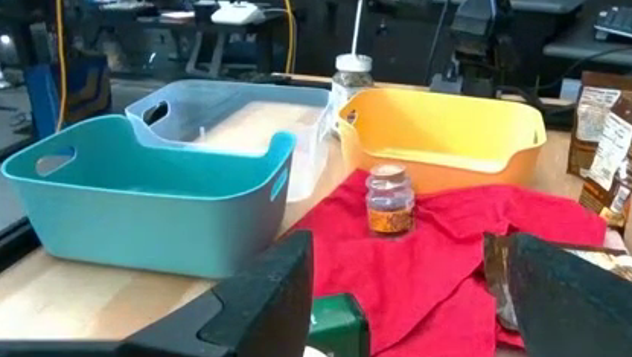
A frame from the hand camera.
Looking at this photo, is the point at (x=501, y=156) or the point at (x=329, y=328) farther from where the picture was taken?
The point at (x=501, y=156)
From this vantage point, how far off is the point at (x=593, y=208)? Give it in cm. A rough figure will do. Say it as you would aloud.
Forty-five centimetres
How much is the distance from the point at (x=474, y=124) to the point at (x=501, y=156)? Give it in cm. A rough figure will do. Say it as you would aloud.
Five centimetres
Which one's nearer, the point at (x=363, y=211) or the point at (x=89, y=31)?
The point at (x=363, y=211)
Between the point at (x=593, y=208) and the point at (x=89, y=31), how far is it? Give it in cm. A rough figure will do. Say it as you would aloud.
Two hundred fifty-nine centimetres
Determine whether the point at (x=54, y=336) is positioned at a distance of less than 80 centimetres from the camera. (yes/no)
Yes
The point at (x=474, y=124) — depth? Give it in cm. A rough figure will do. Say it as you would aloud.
Fifty-six centimetres
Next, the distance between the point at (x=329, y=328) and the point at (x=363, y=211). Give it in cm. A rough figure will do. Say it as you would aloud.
Twenty-one centimetres
